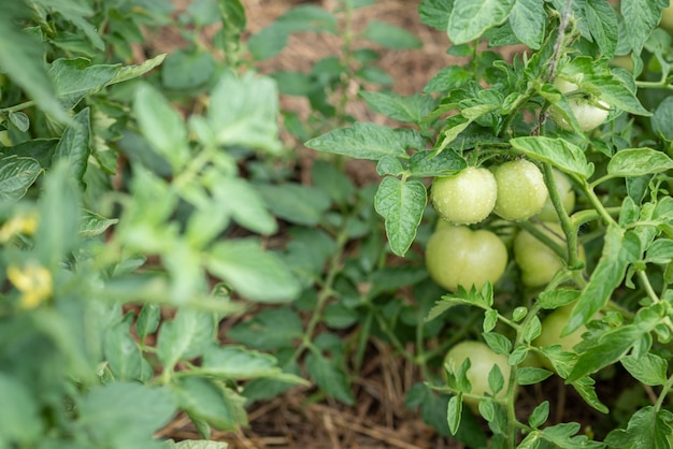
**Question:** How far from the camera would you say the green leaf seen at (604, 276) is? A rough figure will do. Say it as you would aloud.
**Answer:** Seventy-four centimetres

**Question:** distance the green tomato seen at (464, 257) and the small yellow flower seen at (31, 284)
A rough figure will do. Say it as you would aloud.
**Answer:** Forty-three centimetres

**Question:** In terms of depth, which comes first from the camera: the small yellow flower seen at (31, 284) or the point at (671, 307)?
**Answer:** The small yellow flower seen at (31, 284)

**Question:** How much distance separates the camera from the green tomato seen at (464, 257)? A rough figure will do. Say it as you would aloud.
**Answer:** Ninety-four centimetres

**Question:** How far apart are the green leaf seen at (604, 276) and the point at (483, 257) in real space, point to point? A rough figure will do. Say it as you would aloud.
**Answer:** Twenty centimetres

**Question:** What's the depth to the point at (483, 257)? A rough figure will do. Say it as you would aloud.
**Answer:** Ninety-four centimetres

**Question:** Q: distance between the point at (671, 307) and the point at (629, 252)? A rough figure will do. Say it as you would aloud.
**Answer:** Six centimetres

